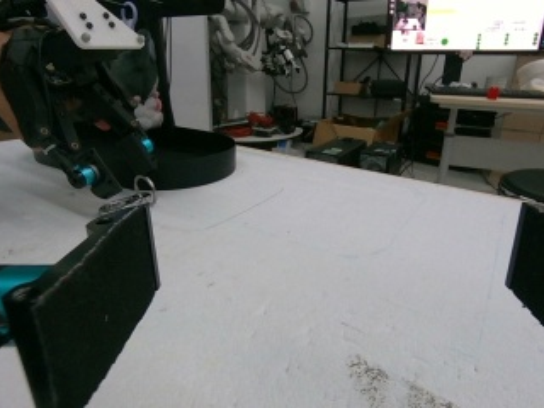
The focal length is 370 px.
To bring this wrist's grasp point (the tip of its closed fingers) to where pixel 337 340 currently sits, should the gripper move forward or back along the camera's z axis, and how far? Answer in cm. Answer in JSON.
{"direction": "forward", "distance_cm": 7.2}

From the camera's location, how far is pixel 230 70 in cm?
295.6

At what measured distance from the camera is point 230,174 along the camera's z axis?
0.427 metres

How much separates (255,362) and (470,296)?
0.134 m

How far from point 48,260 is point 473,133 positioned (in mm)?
2636

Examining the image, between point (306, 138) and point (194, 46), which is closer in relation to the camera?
point (194, 46)

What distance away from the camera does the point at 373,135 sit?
2.415m

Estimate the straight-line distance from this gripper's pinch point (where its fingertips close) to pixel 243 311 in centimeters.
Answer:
11.1

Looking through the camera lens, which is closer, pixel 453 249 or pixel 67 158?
pixel 453 249

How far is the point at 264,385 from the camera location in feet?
0.526

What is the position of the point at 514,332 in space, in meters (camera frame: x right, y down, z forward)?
(0.127, 0.067, 0.185)

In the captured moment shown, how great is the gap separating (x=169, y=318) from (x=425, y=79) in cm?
312.7

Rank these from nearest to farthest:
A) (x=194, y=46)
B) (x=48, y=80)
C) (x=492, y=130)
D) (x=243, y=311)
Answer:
(x=243, y=311) < (x=48, y=80) < (x=492, y=130) < (x=194, y=46)

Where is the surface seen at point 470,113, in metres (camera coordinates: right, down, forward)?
(1.309, -0.601, 2.358)

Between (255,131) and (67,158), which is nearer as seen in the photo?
(67,158)

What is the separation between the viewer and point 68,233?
0.295 m

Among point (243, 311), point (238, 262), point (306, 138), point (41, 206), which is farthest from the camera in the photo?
point (306, 138)

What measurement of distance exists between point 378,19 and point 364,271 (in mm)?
3171

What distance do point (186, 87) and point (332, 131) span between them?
1053mm

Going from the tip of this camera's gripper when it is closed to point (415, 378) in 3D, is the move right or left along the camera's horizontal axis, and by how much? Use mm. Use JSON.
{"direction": "right", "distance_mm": 49}

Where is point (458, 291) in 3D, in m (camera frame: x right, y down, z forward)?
(0.114, 0.053, 0.219)

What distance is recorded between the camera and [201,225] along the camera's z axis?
309mm

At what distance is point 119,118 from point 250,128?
2.666 metres

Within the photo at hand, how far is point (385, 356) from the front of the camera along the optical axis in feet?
0.568

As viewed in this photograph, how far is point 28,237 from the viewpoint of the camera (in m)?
0.289

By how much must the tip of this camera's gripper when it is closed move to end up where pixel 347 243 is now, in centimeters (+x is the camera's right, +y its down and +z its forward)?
(4.2, 2.2, 16.4)

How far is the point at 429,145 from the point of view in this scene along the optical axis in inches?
102.58
